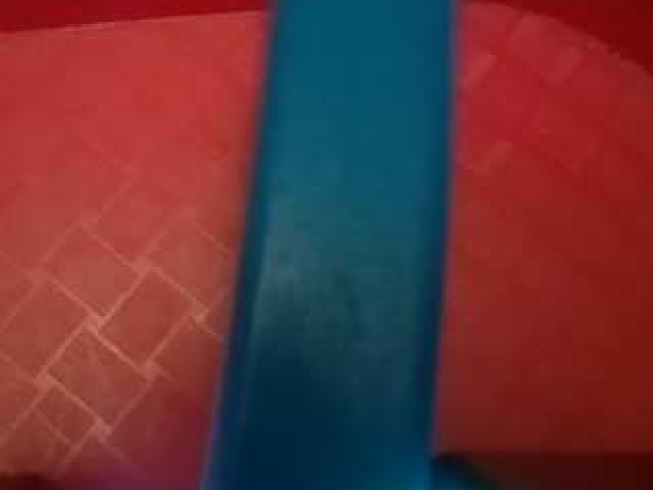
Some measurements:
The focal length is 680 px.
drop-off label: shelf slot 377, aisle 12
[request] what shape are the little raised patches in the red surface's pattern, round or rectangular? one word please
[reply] rectangular
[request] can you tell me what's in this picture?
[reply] a blurry blue strip runs up the middle in front of a red surface with a woven-looking pattern.
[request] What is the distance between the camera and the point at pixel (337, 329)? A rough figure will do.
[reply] 0.07 m.
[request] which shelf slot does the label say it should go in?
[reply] slot 377
